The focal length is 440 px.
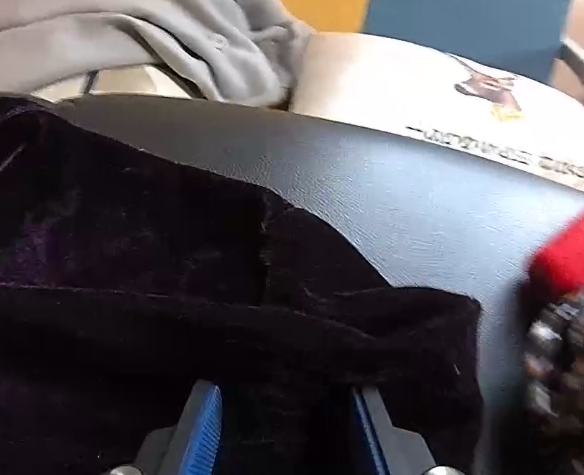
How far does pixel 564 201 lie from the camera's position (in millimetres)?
251

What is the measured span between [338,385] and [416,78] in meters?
0.481

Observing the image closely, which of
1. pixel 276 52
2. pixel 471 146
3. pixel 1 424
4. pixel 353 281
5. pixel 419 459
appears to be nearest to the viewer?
pixel 419 459

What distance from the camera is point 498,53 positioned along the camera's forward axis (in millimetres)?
680

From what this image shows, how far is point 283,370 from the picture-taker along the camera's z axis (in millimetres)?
119

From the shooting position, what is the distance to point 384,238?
20.2 cm

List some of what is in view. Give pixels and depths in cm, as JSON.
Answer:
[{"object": "purple velvet garment", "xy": [21, 320], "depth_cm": 12.1}, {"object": "black table", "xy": [410, 197], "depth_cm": 22.6}]

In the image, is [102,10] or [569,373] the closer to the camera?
[569,373]

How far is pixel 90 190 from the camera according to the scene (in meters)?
0.176

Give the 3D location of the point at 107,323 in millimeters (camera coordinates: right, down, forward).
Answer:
(-56, 25, 123)

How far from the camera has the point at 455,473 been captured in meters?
0.072

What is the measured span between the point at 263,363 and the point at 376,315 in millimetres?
41

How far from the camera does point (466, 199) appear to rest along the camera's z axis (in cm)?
23.3

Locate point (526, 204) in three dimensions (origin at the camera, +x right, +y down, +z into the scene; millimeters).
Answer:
(141, -22, 240)

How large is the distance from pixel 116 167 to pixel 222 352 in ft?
0.339

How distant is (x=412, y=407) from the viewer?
0.389ft

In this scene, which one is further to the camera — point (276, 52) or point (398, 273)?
point (276, 52)

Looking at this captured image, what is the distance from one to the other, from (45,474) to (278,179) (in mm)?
166
